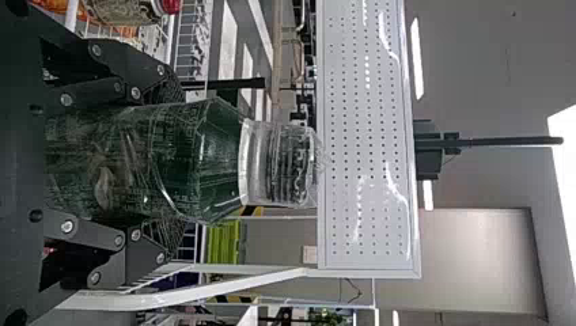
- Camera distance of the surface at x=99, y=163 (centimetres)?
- Approximately 11.8 centimetres
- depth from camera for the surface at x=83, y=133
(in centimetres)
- Approximately 12.0 centimetres
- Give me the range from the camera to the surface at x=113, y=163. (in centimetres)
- Approximately 11.7 centimetres
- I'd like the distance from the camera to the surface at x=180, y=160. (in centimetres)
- Approximately 11.0 centimetres
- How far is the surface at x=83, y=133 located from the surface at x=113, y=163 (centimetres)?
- Approximately 1.9 centimetres
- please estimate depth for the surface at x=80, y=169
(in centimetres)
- Approximately 12.0 centimetres
